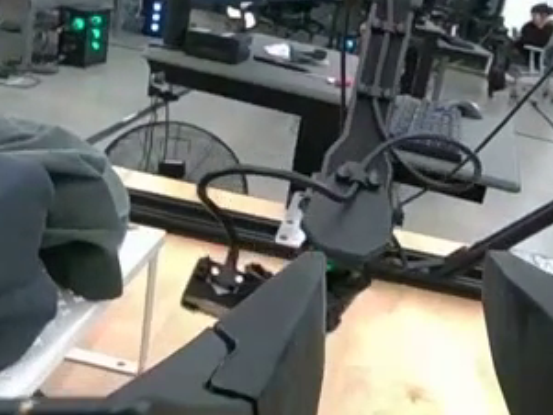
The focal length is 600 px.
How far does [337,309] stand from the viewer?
45.8cm

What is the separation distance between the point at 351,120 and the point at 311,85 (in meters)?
0.662

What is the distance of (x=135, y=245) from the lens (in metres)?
0.478

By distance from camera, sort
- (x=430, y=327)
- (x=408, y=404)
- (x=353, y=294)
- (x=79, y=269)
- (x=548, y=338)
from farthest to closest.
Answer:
(x=430, y=327), (x=408, y=404), (x=353, y=294), (x=79, y=269), (x=548, y=338)

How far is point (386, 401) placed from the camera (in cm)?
55.8

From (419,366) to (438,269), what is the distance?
0.601ft

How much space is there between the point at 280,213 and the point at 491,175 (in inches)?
16.53

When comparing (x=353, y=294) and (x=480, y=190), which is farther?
(x=480, y=190)

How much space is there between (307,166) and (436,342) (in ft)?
1.918

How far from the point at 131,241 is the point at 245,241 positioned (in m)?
0.323

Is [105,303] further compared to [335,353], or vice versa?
[335,353]

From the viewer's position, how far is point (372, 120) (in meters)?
0.516

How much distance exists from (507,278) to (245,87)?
3.721 ft

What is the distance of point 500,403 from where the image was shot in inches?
22.71

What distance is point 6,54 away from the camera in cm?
480.0

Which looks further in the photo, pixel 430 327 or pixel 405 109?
pixel 405 109

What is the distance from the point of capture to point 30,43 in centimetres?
470.8

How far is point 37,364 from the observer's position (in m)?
0.339

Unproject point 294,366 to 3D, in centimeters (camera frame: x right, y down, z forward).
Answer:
(0.3, 2.0, 7.6)

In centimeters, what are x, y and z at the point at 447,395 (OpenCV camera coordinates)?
(16.8, 18.4, 57.8)

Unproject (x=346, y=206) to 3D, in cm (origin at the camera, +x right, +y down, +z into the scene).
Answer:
(5.0, -0.1, 41.4)

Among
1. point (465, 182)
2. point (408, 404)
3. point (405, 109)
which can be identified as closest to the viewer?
point (408, 404)

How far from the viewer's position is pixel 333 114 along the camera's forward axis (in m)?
1.122
